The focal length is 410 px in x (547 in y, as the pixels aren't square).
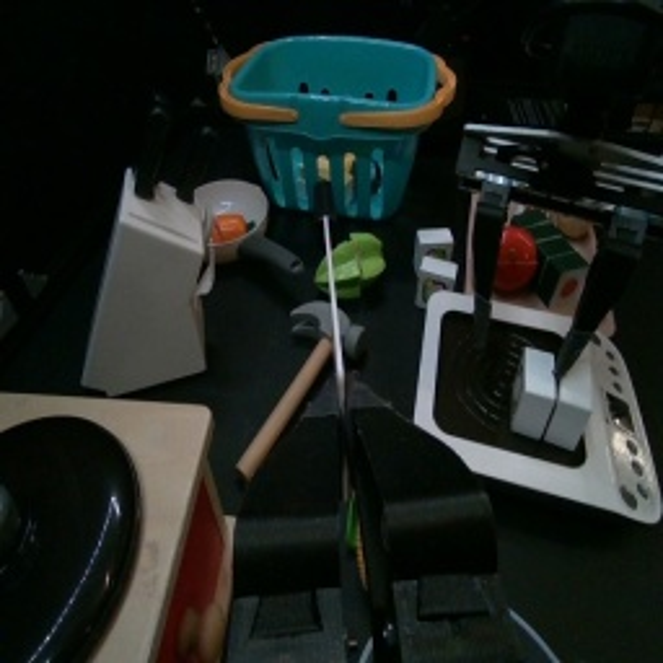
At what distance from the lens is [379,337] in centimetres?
44.7

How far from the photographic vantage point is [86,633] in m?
0.155

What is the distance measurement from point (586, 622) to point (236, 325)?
1.217ft

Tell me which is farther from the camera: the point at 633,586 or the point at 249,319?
the point at 249,319

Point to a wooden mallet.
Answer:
[293,397]

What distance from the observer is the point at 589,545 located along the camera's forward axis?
0.320 metres

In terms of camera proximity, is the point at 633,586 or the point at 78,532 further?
the point at 633,586

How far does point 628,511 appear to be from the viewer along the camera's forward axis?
304 millimetres

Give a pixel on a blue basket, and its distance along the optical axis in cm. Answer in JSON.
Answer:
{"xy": [332, 117], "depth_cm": 47.6}

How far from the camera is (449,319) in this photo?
1.408ft

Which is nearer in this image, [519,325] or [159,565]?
[159,565]

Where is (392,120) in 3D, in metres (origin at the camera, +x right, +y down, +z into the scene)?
(0.067, -0.182, 0.458)

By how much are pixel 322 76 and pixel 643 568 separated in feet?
2.003

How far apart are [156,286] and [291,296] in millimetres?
166

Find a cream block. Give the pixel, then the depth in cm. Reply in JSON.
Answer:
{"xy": [154, 273], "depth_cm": 34.2}

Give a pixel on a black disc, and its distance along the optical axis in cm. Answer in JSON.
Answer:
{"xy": [68, 521], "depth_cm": 17.3}

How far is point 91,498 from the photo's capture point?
0.589ft

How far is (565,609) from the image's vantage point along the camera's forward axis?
29.5 centimetres

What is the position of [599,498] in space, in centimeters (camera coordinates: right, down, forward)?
(20.6, 9.5, 31.1)

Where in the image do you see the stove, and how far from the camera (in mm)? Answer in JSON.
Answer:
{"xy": [622, 470], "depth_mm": 325}

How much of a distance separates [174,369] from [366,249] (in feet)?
0.777

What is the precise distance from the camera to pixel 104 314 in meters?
0.349
